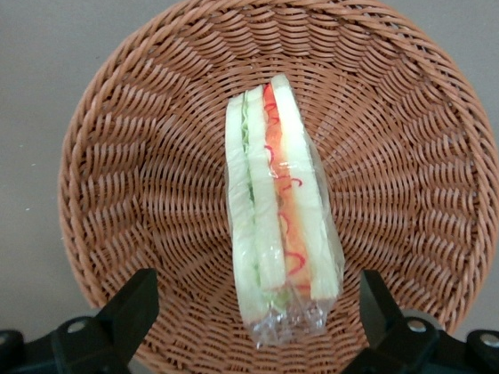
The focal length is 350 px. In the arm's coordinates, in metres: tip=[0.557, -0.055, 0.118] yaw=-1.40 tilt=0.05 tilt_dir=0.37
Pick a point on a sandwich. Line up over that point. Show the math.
Sandwich: pixel (280, 213)
Spot straight below the gripper: (261, 275)
Offset right in the image ≈ 0.009 m
Offset up in the image ≈ 0.027 m
Image right, in the arm's axes = (cos(yaw), sin(yaw)) = (cos(-1.40), sin(-1.40)) = (0.170, -0.985)
Image up, in the arm's axes = (-sin(yaw), cos(yaw)) = (0.985, 0.170)
Move = offset right · image right + offset up · image up = 0.009 · (0.170, -0.985) + 0.027 · (0.985, 0.170) = (0.028, -0.004) m
Goal = tip + move = (0.557, -0.055) + (0.028, -0.004) = (0.585, -0.059) m
Length of the move = √(0.028² + (-0.004)²) = 0.028 m
Already lined up (within 0.02 m)? 0.028 ≥ 0.02, so no
